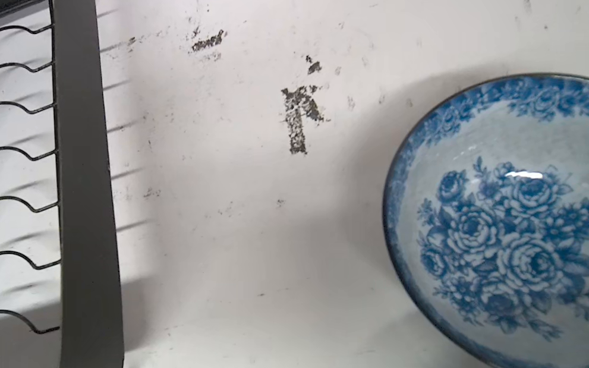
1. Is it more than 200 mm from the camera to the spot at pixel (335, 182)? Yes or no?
yes
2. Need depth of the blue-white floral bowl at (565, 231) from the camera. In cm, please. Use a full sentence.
The blue-white floral bowl at (565, 231) has a depth from the camera of 20.7 cm.
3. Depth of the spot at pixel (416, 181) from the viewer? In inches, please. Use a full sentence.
The camera sees the spot at pixel (416, 181) at a depth of 7.8 in.
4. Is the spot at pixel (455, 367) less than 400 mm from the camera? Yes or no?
yes
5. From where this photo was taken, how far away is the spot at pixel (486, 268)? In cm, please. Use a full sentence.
Looking through the camera, the spot at pixel (486, 268) is about 20.7 cm away.
